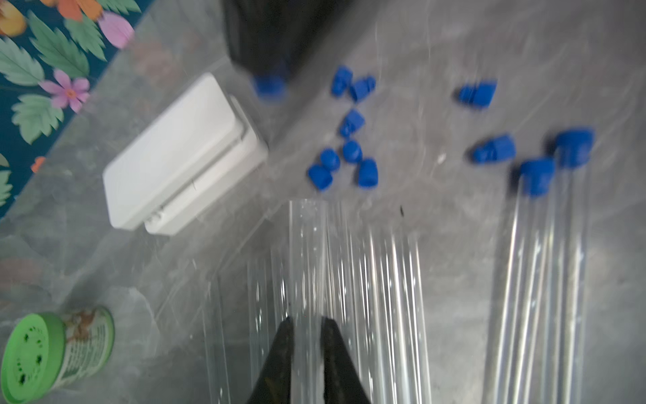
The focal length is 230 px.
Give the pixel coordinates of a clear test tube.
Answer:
(306, 252)

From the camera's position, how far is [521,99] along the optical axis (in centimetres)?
16.2

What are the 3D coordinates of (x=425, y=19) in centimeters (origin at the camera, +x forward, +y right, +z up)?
(20.0, 10.0, 15.3)

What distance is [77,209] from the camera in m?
0.310

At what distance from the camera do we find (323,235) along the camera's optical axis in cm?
18.4

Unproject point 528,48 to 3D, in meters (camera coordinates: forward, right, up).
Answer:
(0.167, 0.160, 0.107)

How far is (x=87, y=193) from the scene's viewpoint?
31.1 cm

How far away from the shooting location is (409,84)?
0.627 feet

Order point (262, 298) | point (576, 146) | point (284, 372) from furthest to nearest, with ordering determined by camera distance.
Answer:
point (262, 298) > point (576, 146) > point (284, 372)

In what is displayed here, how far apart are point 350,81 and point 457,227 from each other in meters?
0.147

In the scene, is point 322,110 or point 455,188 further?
point 322,110

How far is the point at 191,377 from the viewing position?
19.8cm

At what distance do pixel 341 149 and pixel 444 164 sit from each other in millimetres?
82

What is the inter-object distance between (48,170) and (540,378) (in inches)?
24.32

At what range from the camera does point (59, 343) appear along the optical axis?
203mm

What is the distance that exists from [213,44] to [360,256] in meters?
0.308

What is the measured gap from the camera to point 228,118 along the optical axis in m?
0.178

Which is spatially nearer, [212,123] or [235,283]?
[212,123]

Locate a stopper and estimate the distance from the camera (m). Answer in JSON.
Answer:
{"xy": [536, 174], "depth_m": 0.138}
